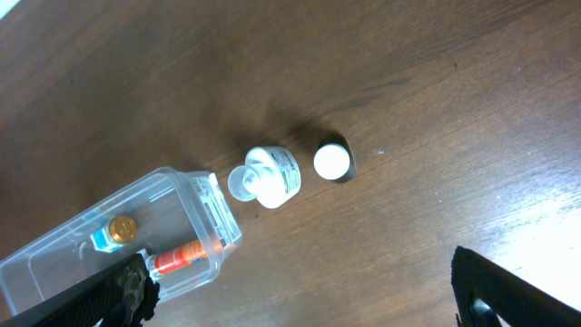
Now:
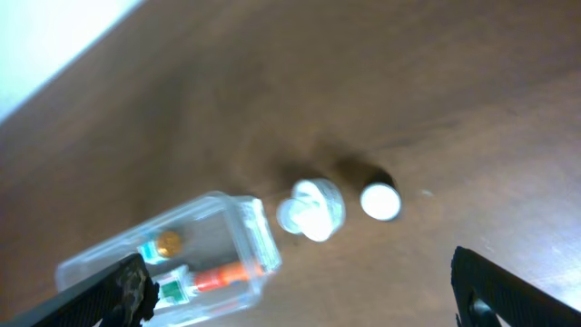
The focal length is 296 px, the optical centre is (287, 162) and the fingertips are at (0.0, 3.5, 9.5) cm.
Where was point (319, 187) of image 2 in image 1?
[270, 153]
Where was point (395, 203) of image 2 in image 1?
[345, 161]
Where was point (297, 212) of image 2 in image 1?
[249, 180]
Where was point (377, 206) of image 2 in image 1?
[329, 167]
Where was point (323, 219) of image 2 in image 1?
[277, 186]
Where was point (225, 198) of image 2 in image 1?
[177, 174]
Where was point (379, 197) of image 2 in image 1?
[331, 158]
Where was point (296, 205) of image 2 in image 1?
[248, 173]
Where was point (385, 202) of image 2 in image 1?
[337, 162]
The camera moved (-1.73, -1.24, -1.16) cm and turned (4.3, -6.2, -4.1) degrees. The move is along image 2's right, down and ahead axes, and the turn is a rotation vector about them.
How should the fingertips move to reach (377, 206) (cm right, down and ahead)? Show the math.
In image 1: (329, 167)
Lens distortion: small
With the camera's turn undone = (329, 167) rotated by (-4.3, 6.2, 4.1) degrees = (361, 194)
Parallax in x = 361 − 377 = -16 px
Pixels from centre = 361 − 287 = 74 px
Depth = (focal length × move right − pixels from centre × move ahead) ÷ parallax = (296 × (-1.73) − 74 × (-1.16)) ÷ (-16) = (-512.08 − (-85.84)) ÷ (-16) = -426.24 ÷ (-16) = 26.6 cm
Right of the camera = (x − centre x) × depth ÷ focal length = (377 − 287) × 26.6 ÷ 296 = 8.1 cm
Down from the camera = (y − centre y) × depth ÷ focal length = (206 − 162) × 26.6 ÷ 296 = 4.0 cm
Offset = (right, down, depth) − fingertips = (8.1, 4.0, 26.6) − (0.0, 3.5, 9.5) = (8.1, 0.5, 17.1) cm
Would the fingertips close on that exact spot? no
